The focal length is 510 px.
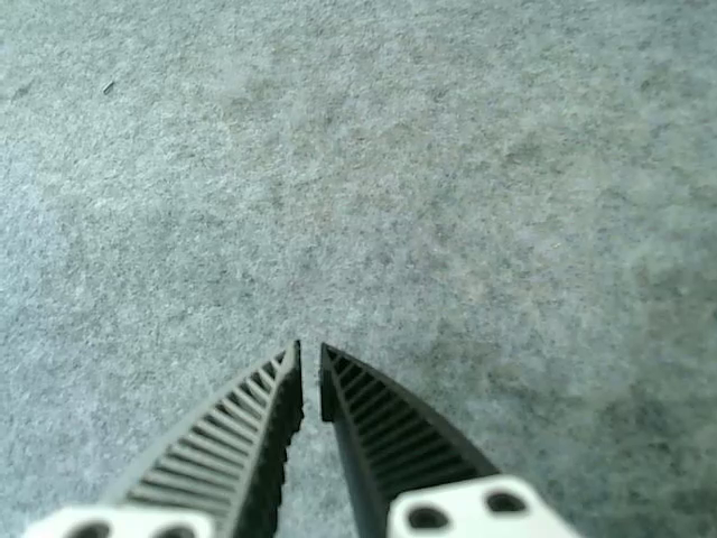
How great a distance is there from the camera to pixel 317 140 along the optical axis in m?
0.188

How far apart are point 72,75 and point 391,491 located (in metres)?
0.217

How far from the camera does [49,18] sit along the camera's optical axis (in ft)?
0.761

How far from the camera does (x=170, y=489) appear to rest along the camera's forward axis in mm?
85

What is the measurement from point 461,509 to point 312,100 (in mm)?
157

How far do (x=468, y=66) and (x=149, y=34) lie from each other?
0.440 feet

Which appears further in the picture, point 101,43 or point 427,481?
point 101,43

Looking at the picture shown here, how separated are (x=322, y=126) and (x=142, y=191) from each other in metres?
0.072

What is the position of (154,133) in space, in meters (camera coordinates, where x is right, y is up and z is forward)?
(-0.076, 0.052, 0.200)

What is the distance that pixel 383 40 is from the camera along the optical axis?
195 millimetres

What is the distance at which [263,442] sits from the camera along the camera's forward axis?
3.76 inches

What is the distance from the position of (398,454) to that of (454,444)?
1.0cm

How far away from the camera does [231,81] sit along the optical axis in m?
0.201

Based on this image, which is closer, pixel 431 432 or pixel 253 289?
pixel 431 432

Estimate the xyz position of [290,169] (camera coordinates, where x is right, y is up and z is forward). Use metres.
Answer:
(-0.021, 0.035, 0.186)

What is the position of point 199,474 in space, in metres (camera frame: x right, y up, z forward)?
(-0.026, -0.036, 0.088)

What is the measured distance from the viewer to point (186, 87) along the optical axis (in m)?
0.204

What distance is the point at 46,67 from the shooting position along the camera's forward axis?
0.221 metres

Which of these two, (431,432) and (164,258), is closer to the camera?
(431,432)

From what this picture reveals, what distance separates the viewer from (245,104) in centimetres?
19.7

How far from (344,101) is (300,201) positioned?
4.2cm
